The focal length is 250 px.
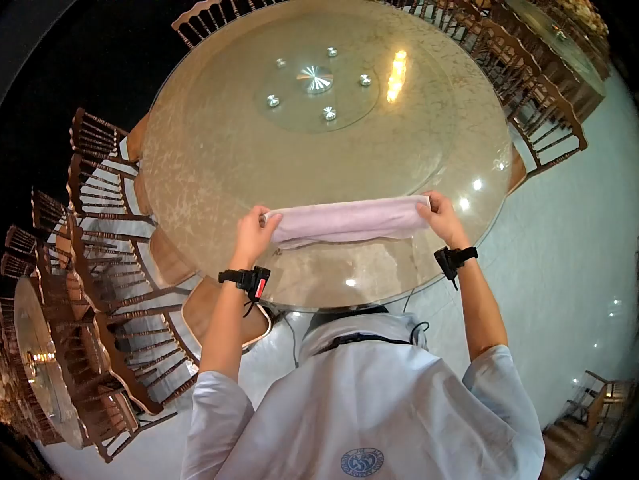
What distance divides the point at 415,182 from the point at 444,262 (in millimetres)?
339

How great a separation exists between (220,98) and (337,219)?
27.98 inches

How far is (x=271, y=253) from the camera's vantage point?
27.88 inches

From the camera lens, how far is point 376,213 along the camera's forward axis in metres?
0.52

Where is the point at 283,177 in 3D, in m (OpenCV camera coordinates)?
(-0.112, -0.196, 0.750)

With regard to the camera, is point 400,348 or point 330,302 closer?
point 400,348

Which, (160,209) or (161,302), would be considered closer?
(160,209)

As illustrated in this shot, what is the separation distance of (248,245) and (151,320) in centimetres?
151.4

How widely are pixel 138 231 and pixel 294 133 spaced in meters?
1.50

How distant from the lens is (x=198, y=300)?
98.8 cm

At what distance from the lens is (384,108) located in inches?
31.12

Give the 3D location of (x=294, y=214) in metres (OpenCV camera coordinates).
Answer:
(-0.053, -0.054, 0.519)

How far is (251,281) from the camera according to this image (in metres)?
0.46

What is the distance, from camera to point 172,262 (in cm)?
107.5

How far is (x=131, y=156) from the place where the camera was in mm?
1180

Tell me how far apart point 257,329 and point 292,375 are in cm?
65.3

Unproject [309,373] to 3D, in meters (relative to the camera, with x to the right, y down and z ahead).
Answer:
(-0.013, 0.224, 0.373)

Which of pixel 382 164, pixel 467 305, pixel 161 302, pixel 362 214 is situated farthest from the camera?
pixel 161 302

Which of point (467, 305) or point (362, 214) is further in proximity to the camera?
point (362, 214)

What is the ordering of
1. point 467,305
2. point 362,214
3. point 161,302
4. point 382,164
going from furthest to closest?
1. point 161,302
2. point 382,164
3. point 362,214
4. point 467,305

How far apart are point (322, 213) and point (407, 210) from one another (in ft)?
0.61

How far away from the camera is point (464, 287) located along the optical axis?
40.2 cm

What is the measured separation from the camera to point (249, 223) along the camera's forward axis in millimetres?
458
